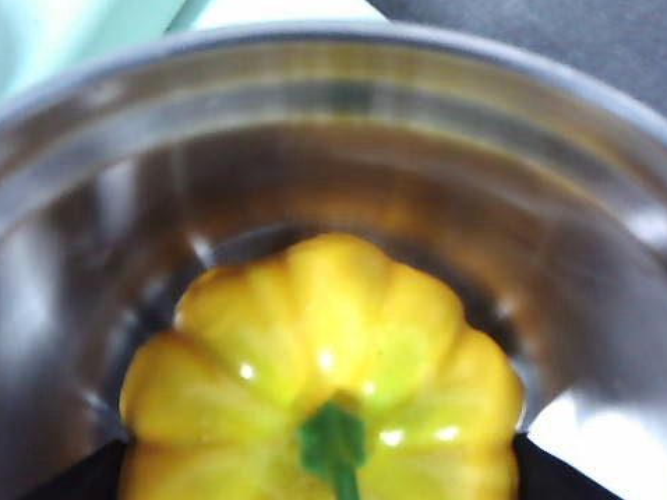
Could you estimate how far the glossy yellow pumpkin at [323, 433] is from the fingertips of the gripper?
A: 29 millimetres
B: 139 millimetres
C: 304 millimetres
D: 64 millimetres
A
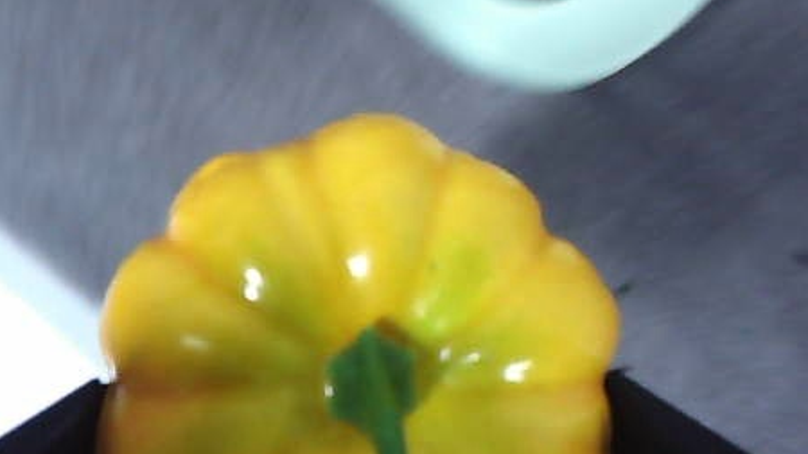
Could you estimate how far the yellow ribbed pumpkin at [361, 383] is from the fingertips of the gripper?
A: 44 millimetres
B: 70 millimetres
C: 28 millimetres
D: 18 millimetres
C
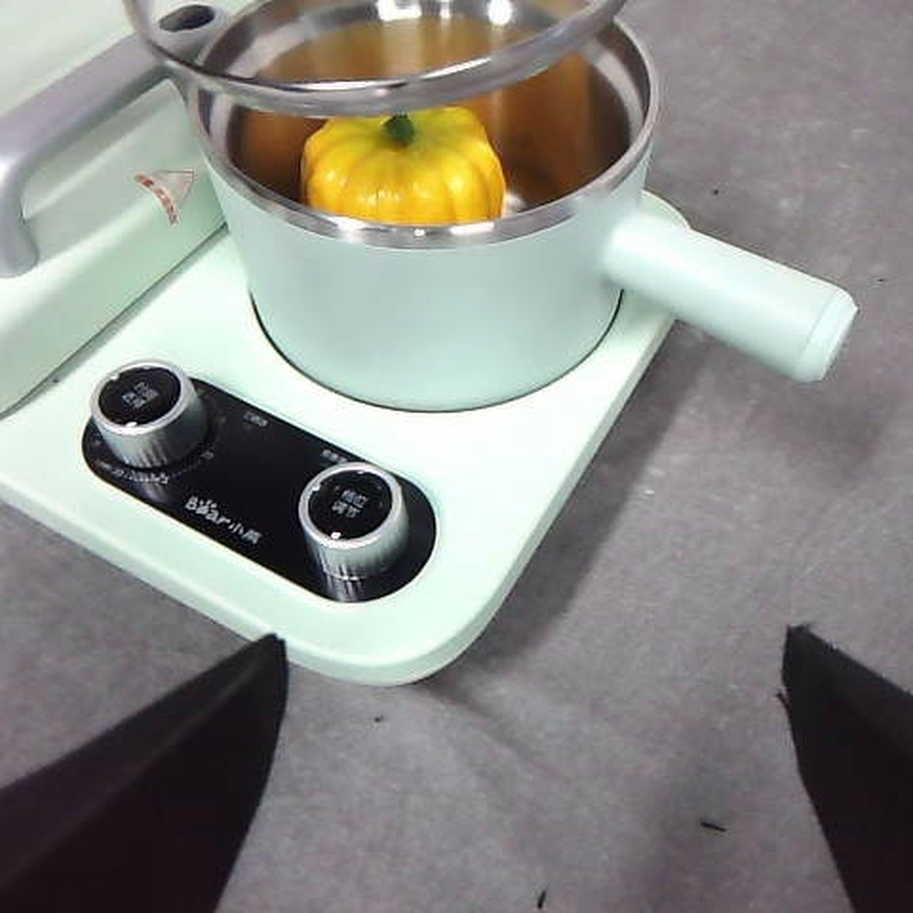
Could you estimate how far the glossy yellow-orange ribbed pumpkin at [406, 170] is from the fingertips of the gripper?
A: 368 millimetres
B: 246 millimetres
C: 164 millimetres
B
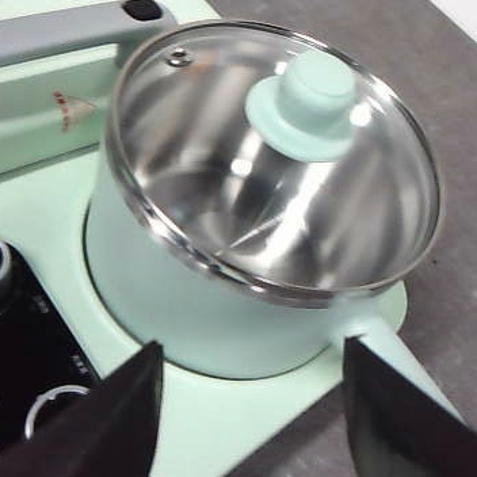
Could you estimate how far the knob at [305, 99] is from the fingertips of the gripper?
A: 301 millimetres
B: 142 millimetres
B
